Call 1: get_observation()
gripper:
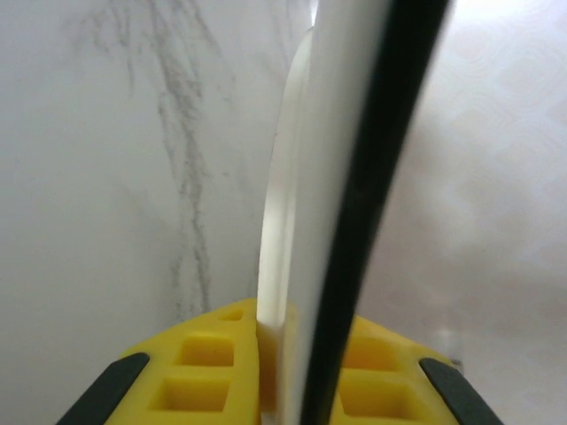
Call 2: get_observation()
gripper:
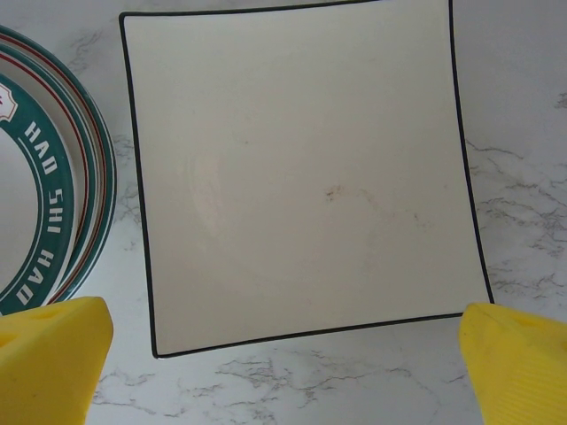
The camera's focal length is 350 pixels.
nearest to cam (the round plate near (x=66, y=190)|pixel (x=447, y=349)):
The round plate near (x=66, y=190)
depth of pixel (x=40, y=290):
18 cm
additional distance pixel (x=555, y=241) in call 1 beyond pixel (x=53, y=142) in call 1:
21 cm
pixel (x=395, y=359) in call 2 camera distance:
24 cm
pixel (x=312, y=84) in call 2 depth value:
24 cm
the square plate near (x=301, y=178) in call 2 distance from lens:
24 cm
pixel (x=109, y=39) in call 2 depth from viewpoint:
24 cm
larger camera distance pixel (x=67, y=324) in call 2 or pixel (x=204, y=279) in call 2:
Pixel (x=204, y=279) in call 2
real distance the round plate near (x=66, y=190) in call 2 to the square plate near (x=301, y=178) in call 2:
14 cm
